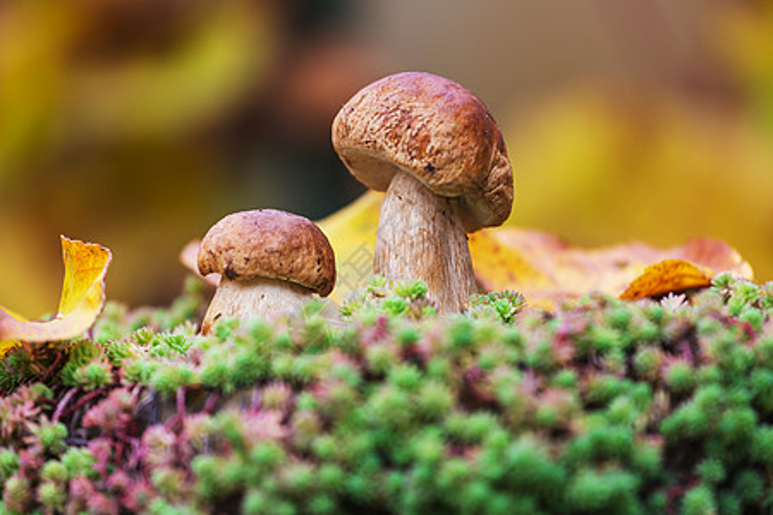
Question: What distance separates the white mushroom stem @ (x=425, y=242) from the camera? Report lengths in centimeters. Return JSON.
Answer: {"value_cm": 29.2}

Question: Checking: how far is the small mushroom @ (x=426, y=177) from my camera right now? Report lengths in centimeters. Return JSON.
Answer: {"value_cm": 27.3}

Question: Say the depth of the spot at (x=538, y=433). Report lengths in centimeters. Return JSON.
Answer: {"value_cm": 20.0}

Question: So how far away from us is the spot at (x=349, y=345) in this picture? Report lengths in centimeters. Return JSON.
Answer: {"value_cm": 21.6}

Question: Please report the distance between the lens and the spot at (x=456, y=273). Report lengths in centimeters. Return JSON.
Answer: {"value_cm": 29.6}

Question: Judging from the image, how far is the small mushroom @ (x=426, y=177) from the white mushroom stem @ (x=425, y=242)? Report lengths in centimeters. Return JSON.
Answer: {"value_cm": 2.5}

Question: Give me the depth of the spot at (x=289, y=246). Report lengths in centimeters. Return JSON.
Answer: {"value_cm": 27.1}

